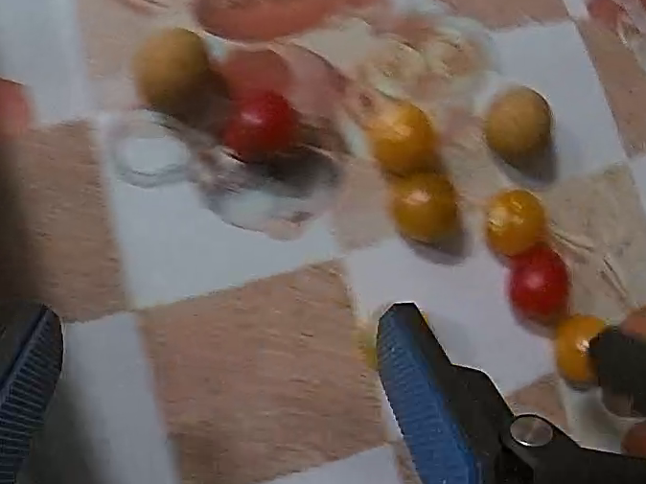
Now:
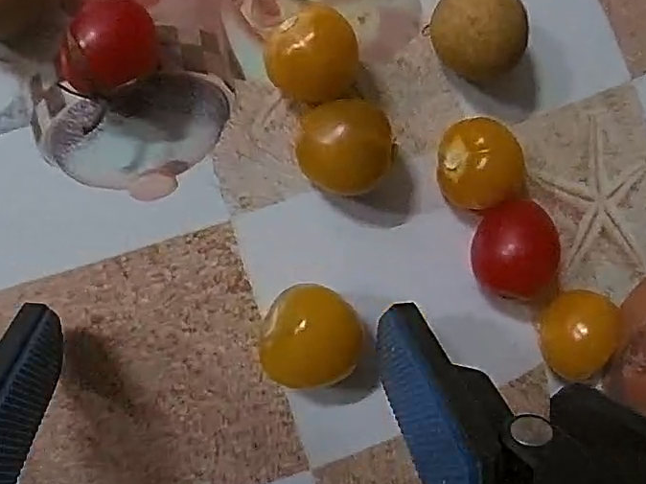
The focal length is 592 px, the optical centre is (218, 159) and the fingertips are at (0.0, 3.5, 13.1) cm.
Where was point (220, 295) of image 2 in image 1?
[332, 311]
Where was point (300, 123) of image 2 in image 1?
[390, 188]
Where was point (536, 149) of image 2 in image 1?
[554, 212]
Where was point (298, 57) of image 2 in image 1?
[389, 140]
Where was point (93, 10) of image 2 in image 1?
[251, 99]
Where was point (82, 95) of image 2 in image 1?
[241, 160]
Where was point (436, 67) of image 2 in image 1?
[484, 150]
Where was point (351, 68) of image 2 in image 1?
[426, 149]
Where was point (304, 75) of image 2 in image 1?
[393, 153]
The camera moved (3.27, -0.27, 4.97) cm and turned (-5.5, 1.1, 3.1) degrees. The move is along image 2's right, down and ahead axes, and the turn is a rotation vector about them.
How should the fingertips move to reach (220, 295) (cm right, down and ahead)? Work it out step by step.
Same point in image 1: (332, 311)
Lens distortion: small
Corrected for the turn = (332, 311) rotated by (5.5, -1.1, -3.1) degrees = (325, 245)
Parallax in x = 325 - 220 = 105 px
Pixels from centre = 325 - 218 = 107 px
Depth = (focal length * move right - pixels from centre * move ahead) / parallax = (592 * 3.27 - 107 * 4.97) / 105 = (1935.84 - 531.79) / 105 = 1404.05 / 105 = 13.4 cm
Right of the camera = (x - centre x) * depth / focal length = (220 - 218) * 13.4 / 592 = 0.0 cm
Down from the camera = (y - centre y) * depth / focal length = (295 - 159) * 13.4 / 592 = 3.1 cm
From the fingertips = (right, down, depth) - fingertips = (0.0, 3.1, 13.4) - (0.0, 3.5, 13.1) = (0.0, -0.4, 0.3) cm
Between the fingers? yes
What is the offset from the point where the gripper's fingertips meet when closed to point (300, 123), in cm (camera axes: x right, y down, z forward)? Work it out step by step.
Same point in image 1: (390, 188)
Lens distortion: small
Corrected for the turn = (390, 188) rotated by (5.5, -1.1, -3.1) degrees = (378, 122)
Parallax in x = 378 - 300 = 78 px
Pixels from centre = 378 - 218 = 160 px
Depth = (focal length * move right - pixels from centre * move ahead) / parallax = (592 * 3.27 - 160 * 4.97) / 78 = (1935.84 - 795.2) / 78 = 1140.64 / 78 = 14.6 cm
Right of the camera = (x - centre x) * depth / focal length = (300 - 218) * 14.6 / 592 = 2.0 cm
Down from the camera = (y - centre y) * depth / focal length = (123 - 159) * 14.6 / 592 = -0.9 cm
From the fingertips = (right, down, depth) - fingertips = (2.0, -0.9, 14.6) - (0.0, 3.5, 13.1) = (2.0, -4.4, 1.5) cm
Between the fingers? no
